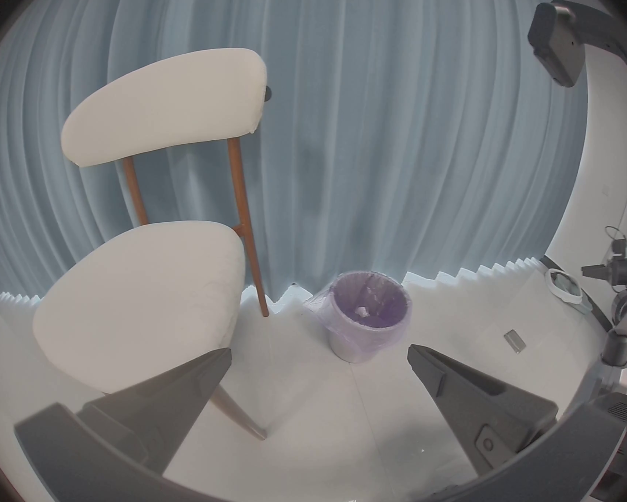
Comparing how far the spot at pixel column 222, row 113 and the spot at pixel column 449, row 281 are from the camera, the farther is the spot at pixel column 449, row 281.
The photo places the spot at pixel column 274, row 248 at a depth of 0.626 metres.
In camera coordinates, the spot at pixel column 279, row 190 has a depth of 0.557 metres.
